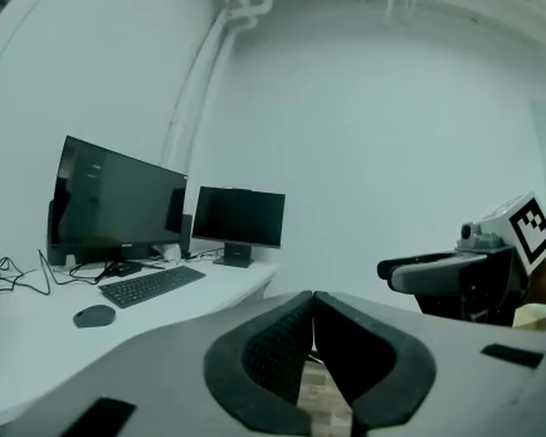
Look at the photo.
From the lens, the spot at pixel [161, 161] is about 1.10 m away.
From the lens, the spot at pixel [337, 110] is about 1.22 m away.
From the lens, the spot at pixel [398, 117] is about 1.07 m away.
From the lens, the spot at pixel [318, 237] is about 1.23 m away.
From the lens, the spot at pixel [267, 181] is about 1.34 m away.
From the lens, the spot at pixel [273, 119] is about 1.37 m away.
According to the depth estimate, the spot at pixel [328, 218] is 1.22 m from the camera.
